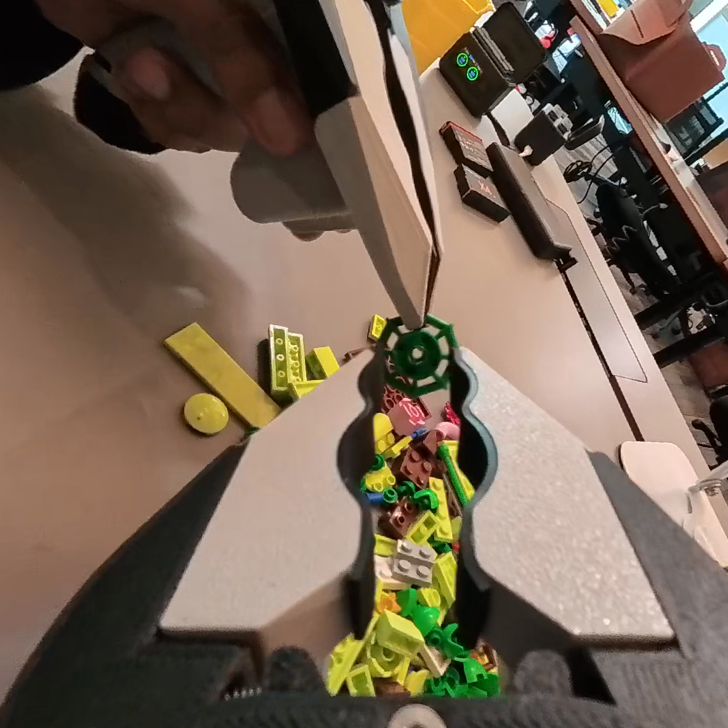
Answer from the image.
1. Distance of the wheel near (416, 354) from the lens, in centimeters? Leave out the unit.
16.5
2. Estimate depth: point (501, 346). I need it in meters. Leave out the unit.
0.355
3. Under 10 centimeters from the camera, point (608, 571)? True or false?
True.
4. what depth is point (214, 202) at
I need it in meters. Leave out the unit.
0.251
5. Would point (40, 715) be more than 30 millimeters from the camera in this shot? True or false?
True.
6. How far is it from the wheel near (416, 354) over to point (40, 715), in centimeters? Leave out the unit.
12.8
